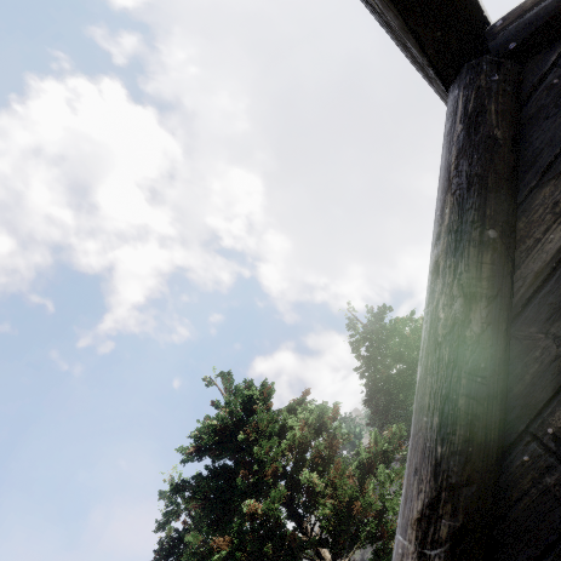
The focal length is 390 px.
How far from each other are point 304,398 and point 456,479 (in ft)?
27.1

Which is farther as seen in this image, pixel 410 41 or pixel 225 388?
pixel 225 388

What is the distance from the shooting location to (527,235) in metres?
1.72

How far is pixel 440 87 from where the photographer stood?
228 cm

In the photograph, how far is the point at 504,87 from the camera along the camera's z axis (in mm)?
1865

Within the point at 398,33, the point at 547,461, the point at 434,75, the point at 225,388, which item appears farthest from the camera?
the point at 225,388

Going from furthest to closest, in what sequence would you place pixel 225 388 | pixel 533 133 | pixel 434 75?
pixel 225 388 → pixel 434 75 → pixel 533 133

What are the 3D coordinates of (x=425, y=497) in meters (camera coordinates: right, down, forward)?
(0.60, 0.89, 1.59)

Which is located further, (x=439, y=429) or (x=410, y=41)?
(x=410, y=41)

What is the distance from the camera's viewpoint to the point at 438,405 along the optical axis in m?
1.64

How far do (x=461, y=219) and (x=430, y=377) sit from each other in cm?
75

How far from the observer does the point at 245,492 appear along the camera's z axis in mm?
7244

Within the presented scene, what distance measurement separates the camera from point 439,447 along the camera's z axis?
159 centimetres

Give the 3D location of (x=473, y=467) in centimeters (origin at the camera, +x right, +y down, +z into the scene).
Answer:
(78, 75, 154)

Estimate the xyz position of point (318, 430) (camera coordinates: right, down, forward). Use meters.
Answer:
(0.79, 3.03, 7.89)

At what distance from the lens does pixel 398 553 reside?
169 centimetres

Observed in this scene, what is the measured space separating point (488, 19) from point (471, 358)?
182cm

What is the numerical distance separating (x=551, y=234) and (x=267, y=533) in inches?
307

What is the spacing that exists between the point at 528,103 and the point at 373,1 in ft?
3.01

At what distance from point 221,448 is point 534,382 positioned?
8.96 metres

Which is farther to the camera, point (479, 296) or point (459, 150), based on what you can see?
point (459, 150)

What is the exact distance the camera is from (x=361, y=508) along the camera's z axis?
6.84 m

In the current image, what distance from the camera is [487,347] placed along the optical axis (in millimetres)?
1622
